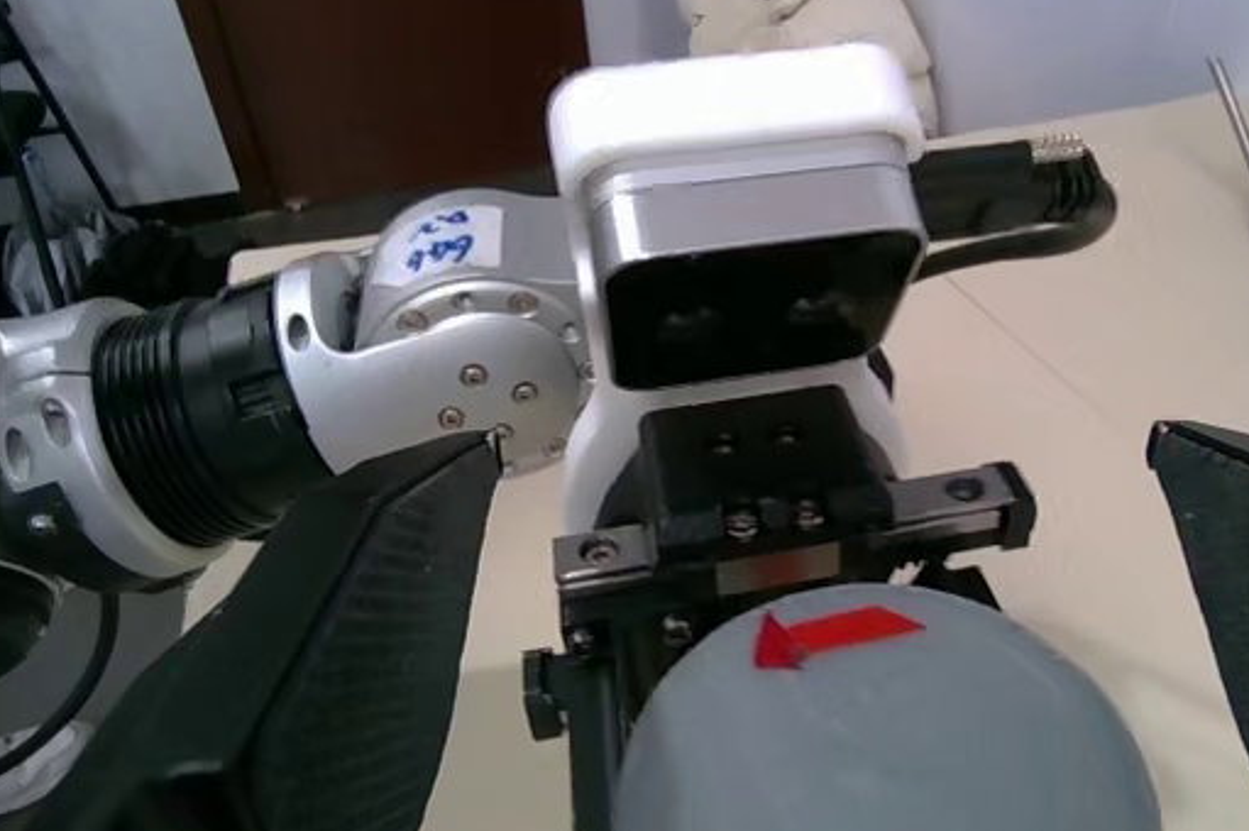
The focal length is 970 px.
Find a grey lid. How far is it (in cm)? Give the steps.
Location: (930, 795)
Endpoints: (622, 776), (1145, 776)
Span in the image = 1145 - 622 = 523 px
True span ≈ 4.5 cm
Distance from the camera = focal length × true span / span in the image = 970 × 4.5 / 523 = 8.3 cm
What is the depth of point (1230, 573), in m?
0.087
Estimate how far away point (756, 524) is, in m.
0.132
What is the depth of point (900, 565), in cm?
14.5
